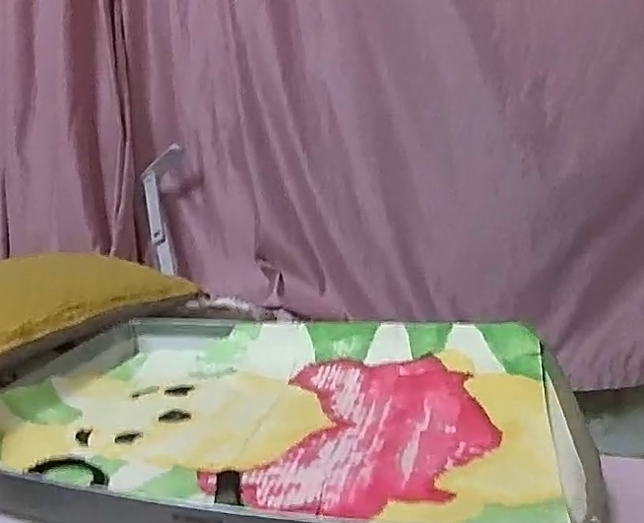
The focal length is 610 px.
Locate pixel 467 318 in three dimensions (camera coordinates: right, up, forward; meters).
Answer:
(0.331, -0.124, 1.348)

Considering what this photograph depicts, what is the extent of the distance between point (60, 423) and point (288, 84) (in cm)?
113.6

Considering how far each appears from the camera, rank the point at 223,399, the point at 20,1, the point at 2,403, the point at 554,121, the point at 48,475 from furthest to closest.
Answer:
the point at 20,1
the point at 554,121
the point at 223,399
the point at 2,403
the point at 48,475

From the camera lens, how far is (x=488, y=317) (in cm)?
132.6

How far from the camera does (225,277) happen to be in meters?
1.530

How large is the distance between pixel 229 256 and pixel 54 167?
612 millimetres

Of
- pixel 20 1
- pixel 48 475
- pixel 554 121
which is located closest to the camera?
pixel 48 475

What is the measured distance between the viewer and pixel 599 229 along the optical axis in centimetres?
119.3

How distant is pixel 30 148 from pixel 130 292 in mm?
1048

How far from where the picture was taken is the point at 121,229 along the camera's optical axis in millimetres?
1517

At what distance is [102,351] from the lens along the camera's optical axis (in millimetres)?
464

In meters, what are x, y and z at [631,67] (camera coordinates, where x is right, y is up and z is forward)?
(0.630, 0.423, 1.091)

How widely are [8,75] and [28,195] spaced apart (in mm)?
388

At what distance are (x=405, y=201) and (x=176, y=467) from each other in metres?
1.094

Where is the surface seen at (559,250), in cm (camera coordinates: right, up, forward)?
(50.8, 3.6, 123.2)

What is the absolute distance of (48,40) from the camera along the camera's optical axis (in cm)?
153.7

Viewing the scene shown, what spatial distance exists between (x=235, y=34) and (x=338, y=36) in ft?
0.847

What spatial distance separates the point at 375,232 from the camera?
138.3 cm

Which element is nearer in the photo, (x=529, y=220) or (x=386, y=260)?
(x=529, y=220)

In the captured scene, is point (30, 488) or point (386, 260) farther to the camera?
point (386, 260)

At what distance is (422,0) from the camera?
3.954 feet

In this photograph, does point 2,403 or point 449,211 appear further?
point 449,211

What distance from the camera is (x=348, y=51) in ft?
4.277
